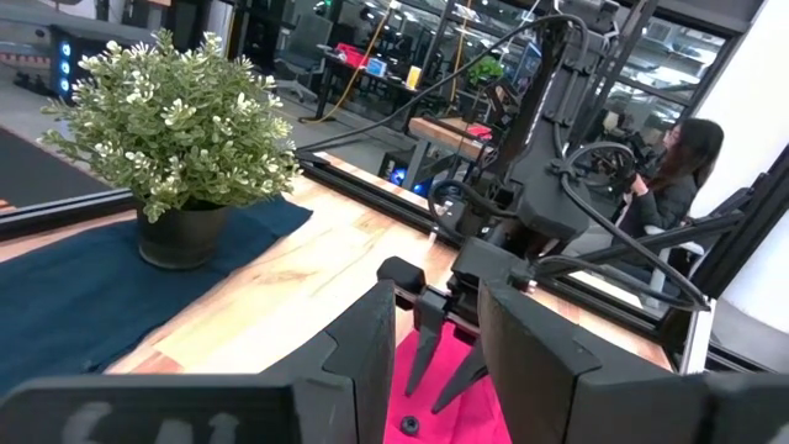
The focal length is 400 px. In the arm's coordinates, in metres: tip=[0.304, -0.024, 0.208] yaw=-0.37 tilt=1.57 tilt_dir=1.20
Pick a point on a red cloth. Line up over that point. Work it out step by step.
Red cloth: pixel (470, 423)
Where the gripper would land: below the image
Error right in the image ~ 0.144 m
Error up in the image ~ 0.185 m
Image right, in the arm's axes = (cos(yaw), sin(yaw)) = (cos(-0.37), sin(-0.37)) = (0.932, -0.362)
Image up, in the arm's axes = (-sin(yaw), cos(yaw)) = (0.362, 0.932)
Move = error right * image right + error up * image up = 0.144 * (0.932, -0.362) + 0.185 * (0.362, 0.932) = (0.201, 0.120) m
Target = tip + move = (0.304, -0.024) + (0.201, 0.120) = (0.505, 0.096) m
Length of the move = sqrt(0.201**2 + 0.120**2) = 0.234 m
Lined up before moving (within 0.02 m)? 0.234 >= 0.02, so no
